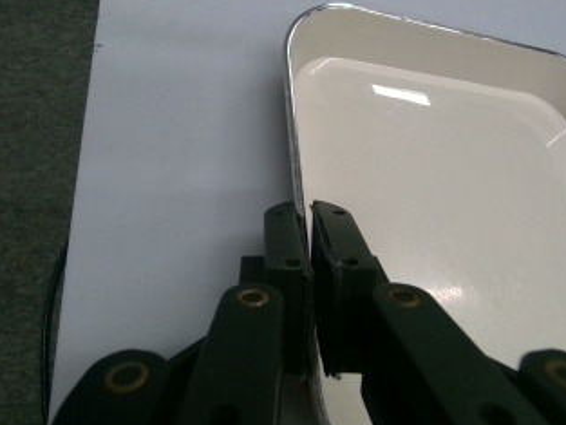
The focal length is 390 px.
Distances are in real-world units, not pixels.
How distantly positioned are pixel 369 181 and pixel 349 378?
2.29 inches

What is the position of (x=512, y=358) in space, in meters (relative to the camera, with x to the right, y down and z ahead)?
(0.062, 0.039, 0.108)

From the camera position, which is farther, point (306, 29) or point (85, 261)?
point (306, 29)

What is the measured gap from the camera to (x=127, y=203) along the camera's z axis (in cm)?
10.4

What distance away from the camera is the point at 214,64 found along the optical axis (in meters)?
0.132

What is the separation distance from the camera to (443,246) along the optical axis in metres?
0.122

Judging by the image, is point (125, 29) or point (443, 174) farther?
point (443, 174)

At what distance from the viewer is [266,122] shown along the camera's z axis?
130 millimetres

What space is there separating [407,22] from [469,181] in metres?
0.062

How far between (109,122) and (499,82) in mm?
159

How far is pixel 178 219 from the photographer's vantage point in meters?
0.107

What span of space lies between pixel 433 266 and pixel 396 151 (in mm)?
48

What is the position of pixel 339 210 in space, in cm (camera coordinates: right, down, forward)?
(1.3, 0.0, 9.3)

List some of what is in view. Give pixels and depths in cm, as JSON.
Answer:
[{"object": "dish", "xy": [462, 198], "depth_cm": 14.4}]

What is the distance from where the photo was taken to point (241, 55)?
0.451ft

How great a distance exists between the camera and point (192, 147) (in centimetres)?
11.7

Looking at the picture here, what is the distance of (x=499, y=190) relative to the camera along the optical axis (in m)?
0.152

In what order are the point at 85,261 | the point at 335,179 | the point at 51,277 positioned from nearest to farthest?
the point at 85,261 < the point at 335,179 < the point at 51,277
